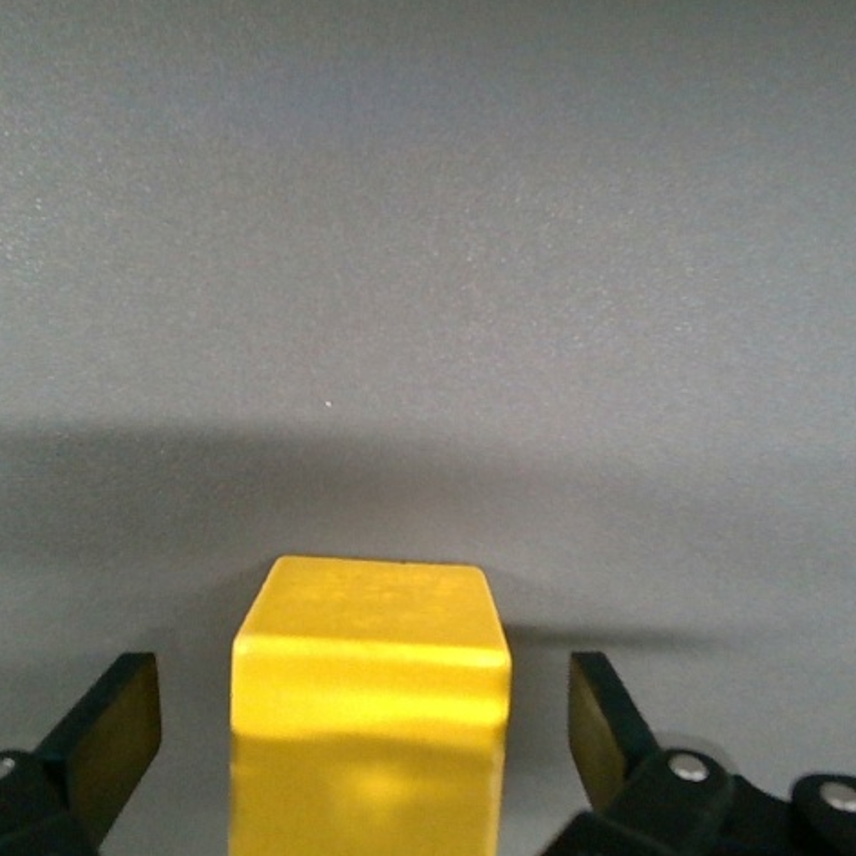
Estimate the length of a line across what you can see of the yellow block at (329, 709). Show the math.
Real size ≈ 4.7 cm
Opposite edges: (232, 708), (507, 712)
Size in the image = sqrt((507 - 232)^2 + (712 - 708)^2) = 275 px
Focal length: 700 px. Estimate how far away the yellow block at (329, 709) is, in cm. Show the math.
Depth = focal length * real size / size in the image = 700 * 4.7 / 275 = 12.0 cm
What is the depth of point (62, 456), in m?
0.17
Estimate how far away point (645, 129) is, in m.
0.16
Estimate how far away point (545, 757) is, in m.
0.18
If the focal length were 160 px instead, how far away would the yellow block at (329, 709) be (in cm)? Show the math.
Depth = focal length * real size / size in the image = 160 * 4.7 / 275 = 2.7 cm
